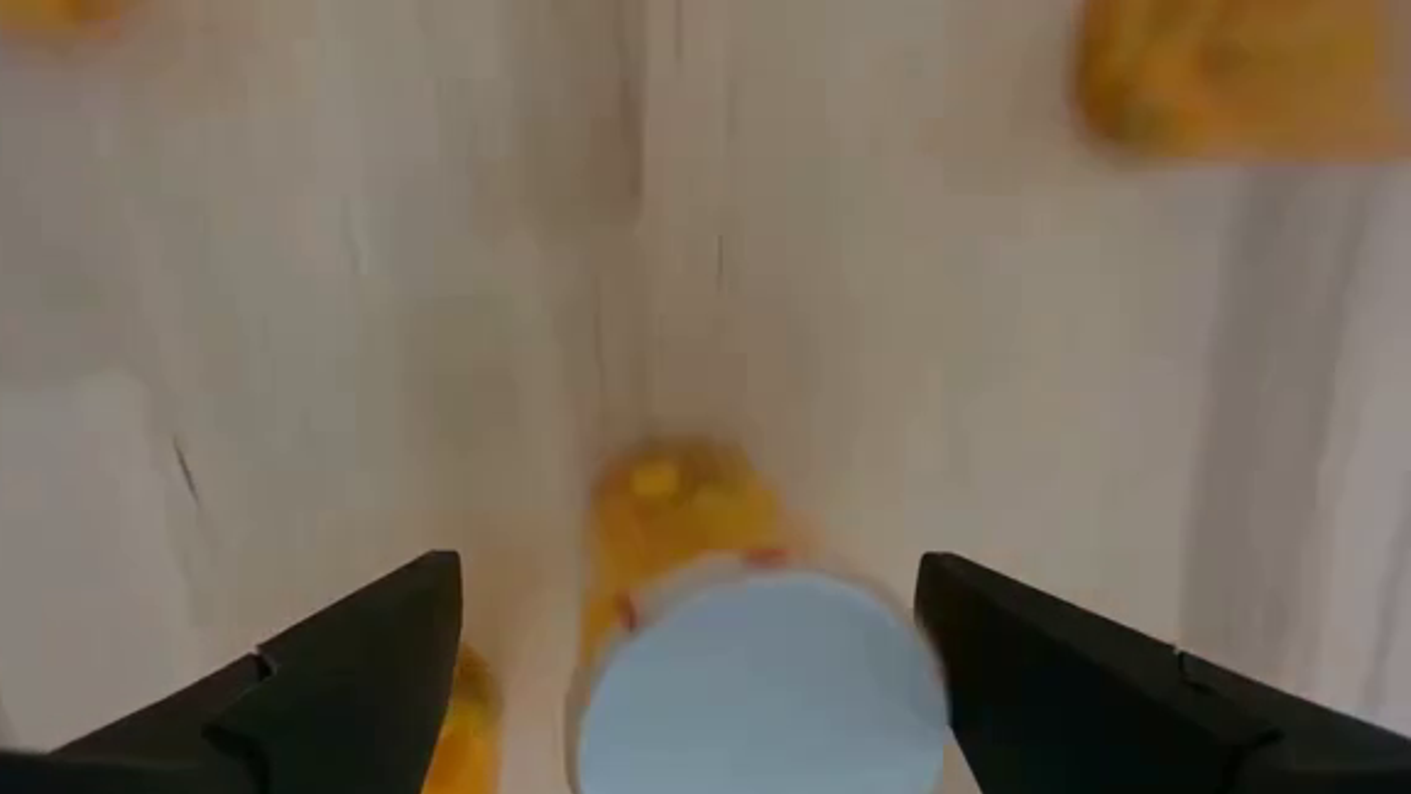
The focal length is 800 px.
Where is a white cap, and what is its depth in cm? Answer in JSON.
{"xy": [763, 719], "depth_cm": 9.2}
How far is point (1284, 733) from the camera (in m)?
0.060
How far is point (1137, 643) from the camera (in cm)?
7.7
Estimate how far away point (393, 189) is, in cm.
13.3
